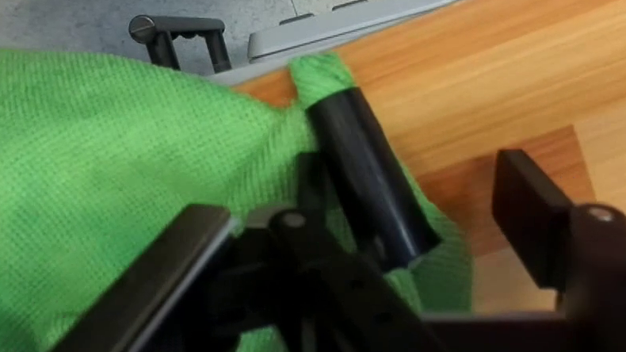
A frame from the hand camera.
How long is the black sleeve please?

5.4 centimetres

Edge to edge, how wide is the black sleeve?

2.1 centimetres

